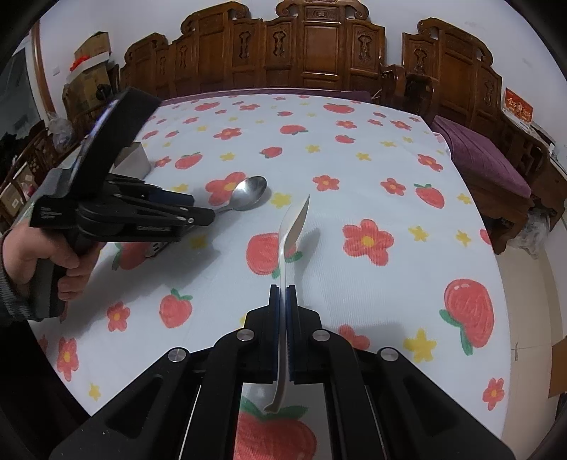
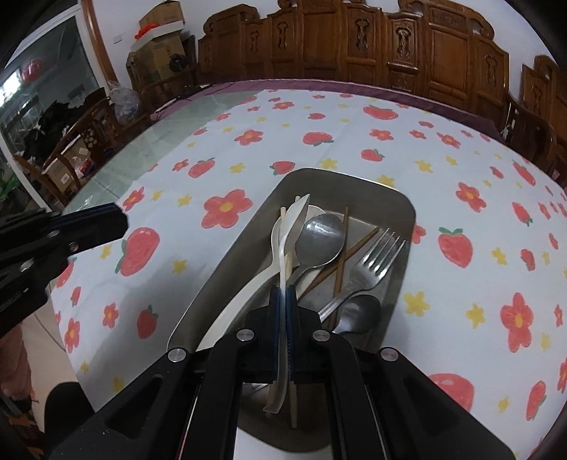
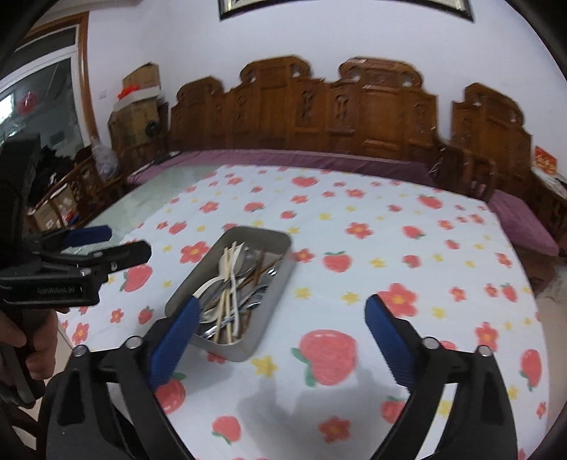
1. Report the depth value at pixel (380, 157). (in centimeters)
around 113.8 cm
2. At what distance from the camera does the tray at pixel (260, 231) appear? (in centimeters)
around 37.3 cm
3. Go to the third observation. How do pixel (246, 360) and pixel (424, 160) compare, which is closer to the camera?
pixel (246, 360)
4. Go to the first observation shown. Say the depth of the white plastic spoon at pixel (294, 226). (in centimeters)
around 15.1 cm
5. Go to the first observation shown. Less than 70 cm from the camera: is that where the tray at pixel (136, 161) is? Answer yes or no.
yes
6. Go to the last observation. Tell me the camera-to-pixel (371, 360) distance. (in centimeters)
around 22.5 cm
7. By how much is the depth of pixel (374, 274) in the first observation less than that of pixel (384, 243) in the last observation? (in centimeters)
20.9 cm
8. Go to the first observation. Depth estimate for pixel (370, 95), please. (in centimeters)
around 90.6 cm
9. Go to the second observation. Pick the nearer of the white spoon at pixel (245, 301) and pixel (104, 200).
the white spoon at pixel (245, 301)
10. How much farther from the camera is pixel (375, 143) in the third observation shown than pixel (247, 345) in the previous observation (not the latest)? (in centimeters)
104.2 cm
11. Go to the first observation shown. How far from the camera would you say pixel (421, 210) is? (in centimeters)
around 23.5 cm
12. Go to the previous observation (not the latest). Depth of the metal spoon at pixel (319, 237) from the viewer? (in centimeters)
around 18.0 cm
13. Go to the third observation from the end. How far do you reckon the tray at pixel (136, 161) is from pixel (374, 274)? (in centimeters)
around 37.6 cm
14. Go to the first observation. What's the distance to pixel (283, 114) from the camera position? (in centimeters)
around 44.0 cm
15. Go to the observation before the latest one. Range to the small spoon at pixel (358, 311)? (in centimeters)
around 16.1 cm
